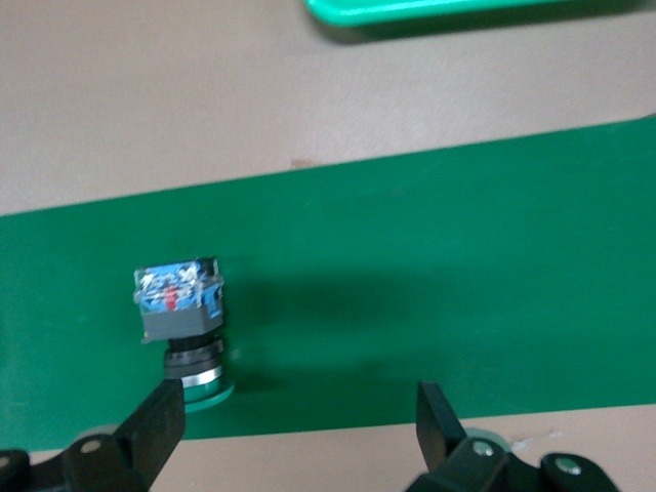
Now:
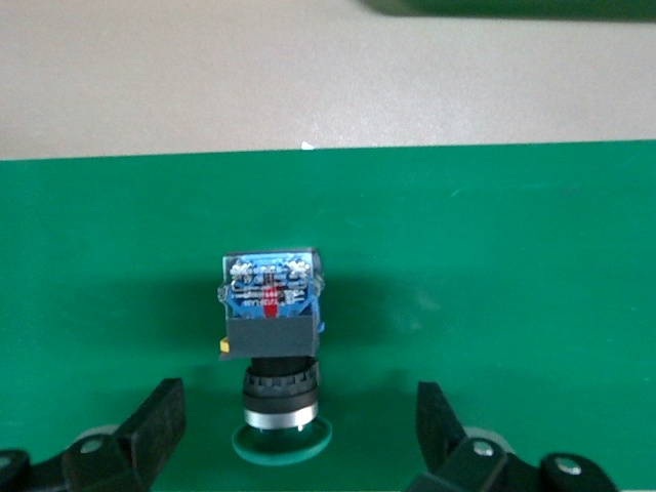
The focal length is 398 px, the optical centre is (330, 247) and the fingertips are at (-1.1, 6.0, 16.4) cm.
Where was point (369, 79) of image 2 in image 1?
[338, 100]
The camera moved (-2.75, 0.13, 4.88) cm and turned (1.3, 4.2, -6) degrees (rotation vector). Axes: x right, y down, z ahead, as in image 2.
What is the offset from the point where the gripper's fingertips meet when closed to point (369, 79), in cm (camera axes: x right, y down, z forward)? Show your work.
In image 1: (338, 100)
Lens distortion: small
Without the rotation = (338, 100) rotated by (-1.3, -4.2, 6) degrees = (324, 110)
Disparity in x = 324 - 369 = -45 px
Pixels from centre = 324 - 330 = -6 px
Depth = (focal length × move right - pixels from centre × move ahead) / disparity = (398 × (-2.75) - (-6) × 4.88) / (-45) = (-1094.5 - (-29.28)) / (-45) = -1065.22 / (-45) = 23.7 cm
Right of the camera = (x - centre x) × depth / focal length = (369 - 330) × 23.7 / 398 = 2.3 cm
Down from the camera = (y - centre y) × depth / focal length = (79 - 247) × 23.7 / 398 = -10.0 cm
From the fingertips = (right, down, depth) - fingertips = (2.3, -10.0, 23.7) - (-1.1, 6.0, 16.4) = (3.4, -16.0, 7.3) cm
Between the fingers? no
